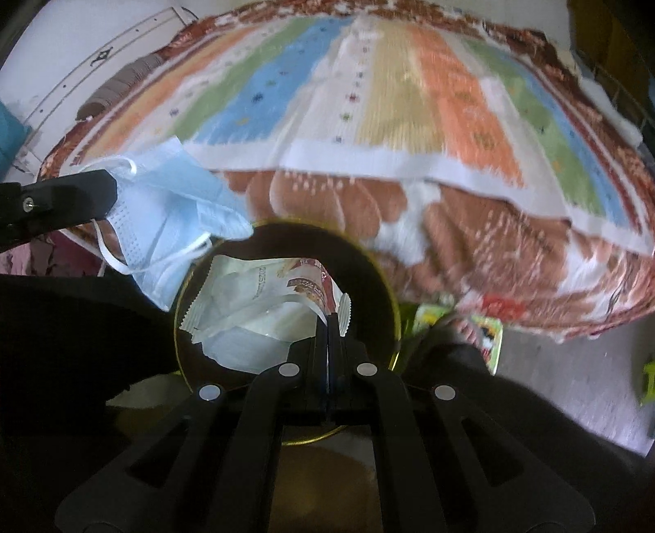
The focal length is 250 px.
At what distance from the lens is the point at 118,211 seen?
0.076 meters

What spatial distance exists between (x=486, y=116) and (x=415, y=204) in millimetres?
240

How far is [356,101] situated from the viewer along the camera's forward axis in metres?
0.294

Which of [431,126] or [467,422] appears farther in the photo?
[431,126]

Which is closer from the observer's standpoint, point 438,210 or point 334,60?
point 438,210

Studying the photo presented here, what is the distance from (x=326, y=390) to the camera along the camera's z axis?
0.073m

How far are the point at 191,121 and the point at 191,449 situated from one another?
0.425 m

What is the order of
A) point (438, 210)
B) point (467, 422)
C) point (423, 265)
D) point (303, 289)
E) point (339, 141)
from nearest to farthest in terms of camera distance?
point (467, 422) < point (303, 289) < point (438, 210) < point (339, 141) < point (423, 265)

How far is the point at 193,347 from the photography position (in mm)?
250

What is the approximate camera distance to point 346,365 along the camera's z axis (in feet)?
0.276

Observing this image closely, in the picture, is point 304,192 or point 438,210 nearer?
point 438,210

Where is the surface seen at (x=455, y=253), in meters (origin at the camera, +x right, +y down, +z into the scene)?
(0.143, -0.006, 0.248)

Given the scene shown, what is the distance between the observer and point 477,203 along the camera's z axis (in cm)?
21.8

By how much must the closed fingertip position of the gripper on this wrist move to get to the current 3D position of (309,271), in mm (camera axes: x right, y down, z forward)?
(-9, -31, 3)

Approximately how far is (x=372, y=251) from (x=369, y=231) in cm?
2.8

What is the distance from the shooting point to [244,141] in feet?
0.898

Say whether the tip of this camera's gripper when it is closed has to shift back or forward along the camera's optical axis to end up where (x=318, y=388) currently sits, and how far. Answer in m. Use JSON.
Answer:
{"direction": "back", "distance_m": 0.057}

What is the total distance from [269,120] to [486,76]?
47.7 centimetres

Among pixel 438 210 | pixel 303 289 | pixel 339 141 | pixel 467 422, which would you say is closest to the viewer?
pixel 467 422

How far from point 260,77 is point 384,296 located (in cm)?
42.8

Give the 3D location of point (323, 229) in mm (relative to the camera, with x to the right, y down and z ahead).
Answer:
(-2, -33, 273)

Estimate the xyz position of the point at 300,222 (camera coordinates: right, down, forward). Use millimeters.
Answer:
(-27, -41, 276)

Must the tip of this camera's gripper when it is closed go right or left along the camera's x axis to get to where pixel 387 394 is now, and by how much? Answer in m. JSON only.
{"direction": "right", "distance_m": 0.017}

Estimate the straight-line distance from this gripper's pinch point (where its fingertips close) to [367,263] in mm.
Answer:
142

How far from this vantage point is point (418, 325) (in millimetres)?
477

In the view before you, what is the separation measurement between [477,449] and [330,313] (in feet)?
0.287

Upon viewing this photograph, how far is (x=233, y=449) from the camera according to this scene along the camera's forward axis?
44 mm
